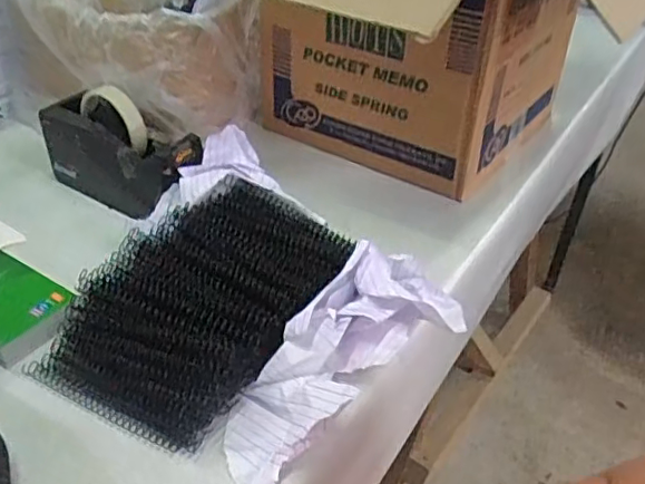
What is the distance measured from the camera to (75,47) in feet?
2.249

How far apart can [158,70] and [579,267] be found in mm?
1373

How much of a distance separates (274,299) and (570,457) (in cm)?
107.5

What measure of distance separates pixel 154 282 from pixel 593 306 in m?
1.430

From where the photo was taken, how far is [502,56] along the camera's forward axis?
0.645m

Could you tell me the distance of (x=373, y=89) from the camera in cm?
70.0

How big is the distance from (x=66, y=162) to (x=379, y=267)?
1.227 ft

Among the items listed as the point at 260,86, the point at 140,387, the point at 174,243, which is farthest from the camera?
the point at 260,86

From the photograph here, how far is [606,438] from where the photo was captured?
4.478 feet

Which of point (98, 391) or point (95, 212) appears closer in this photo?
point (98, 391)

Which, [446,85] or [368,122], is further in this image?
[368,122]

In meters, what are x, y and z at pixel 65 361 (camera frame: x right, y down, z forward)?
(-0.205, 0.096, 0.494)

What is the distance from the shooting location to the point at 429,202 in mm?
723

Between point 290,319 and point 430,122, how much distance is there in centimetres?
29.4

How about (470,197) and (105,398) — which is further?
(470,197)

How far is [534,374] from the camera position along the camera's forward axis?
150.3 centimetres

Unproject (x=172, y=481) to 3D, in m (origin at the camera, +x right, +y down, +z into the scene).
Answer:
(-0.105, 0.167, 0.436)

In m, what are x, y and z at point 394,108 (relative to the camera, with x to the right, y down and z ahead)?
(0.079, -0.146, 0.699)

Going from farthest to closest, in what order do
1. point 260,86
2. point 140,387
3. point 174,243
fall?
point 260,86 → point 174,243 → point 140,387

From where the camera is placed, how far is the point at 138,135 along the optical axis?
2.129 ft

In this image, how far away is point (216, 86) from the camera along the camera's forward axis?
742 millimetres

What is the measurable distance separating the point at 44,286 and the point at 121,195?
0.457 ft

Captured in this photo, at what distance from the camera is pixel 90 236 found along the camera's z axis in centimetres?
63.9
